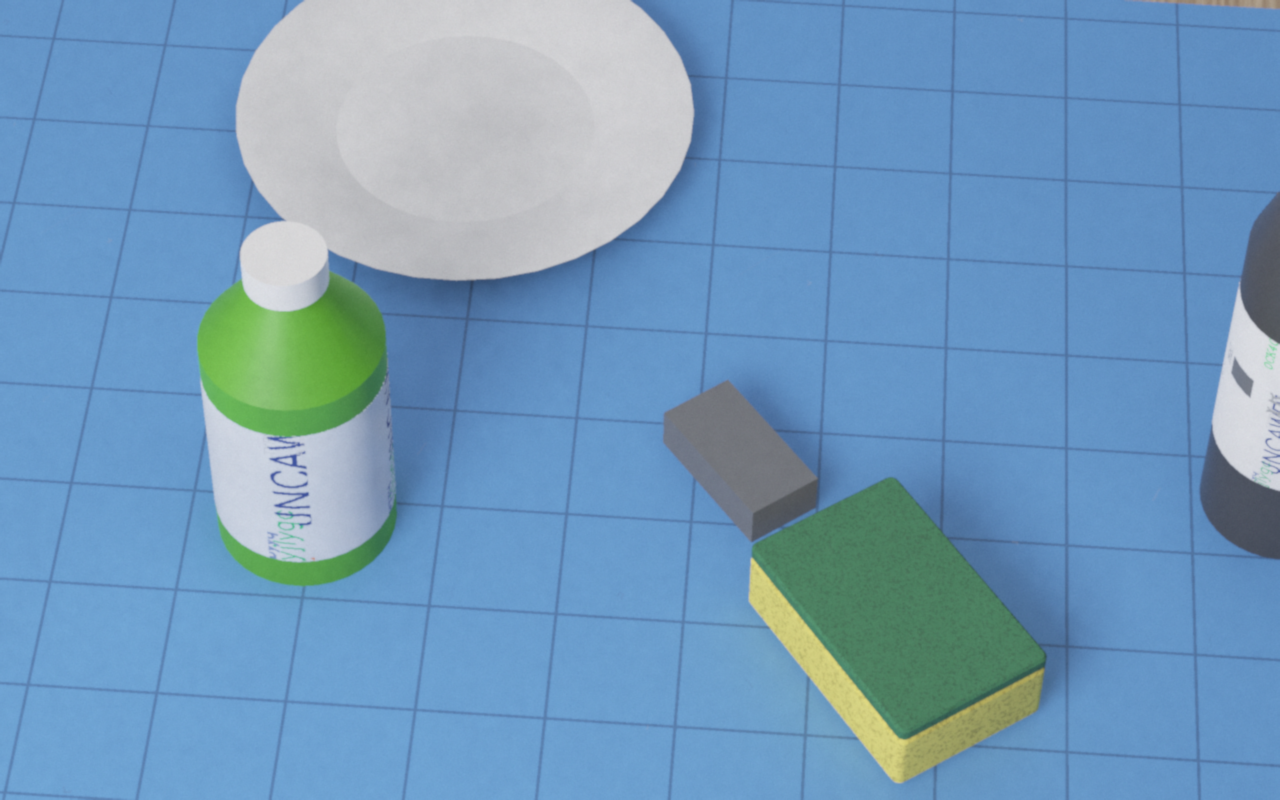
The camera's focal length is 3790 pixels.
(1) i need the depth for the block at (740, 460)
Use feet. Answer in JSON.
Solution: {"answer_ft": 4.6}
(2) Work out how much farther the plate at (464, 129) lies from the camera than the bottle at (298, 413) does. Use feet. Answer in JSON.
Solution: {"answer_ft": 0.7}
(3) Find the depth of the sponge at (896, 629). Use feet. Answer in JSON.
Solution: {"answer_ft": 4.4}
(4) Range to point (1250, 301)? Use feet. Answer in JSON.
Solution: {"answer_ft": 4.4}
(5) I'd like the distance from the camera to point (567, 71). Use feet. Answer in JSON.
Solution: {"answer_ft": 5.1}
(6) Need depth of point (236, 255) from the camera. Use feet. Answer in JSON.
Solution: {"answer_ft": 4.9}
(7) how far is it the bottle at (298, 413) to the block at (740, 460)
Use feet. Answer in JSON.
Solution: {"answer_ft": 0.6}
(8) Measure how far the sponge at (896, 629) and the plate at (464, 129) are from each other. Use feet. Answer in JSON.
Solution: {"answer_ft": 1.0}
